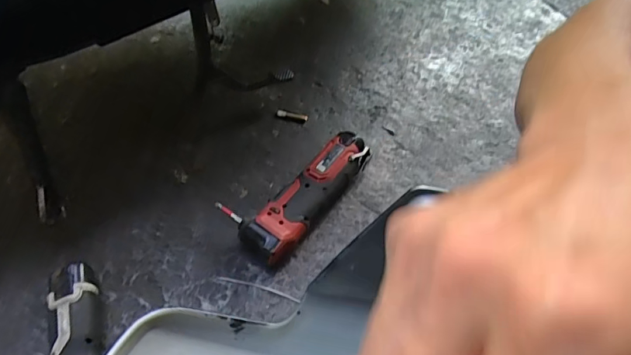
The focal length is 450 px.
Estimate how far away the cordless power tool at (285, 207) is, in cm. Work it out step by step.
Opposite edges: (238, 231), (371, 156)
Real size across the view ≈ 22.4 cm
Apparent size = √((371 - 238)² + (231 - 156)²) = 153 px
Depth = focal length × real size / apparent size = 450 × 22.4 / 153 = 65.9 cm
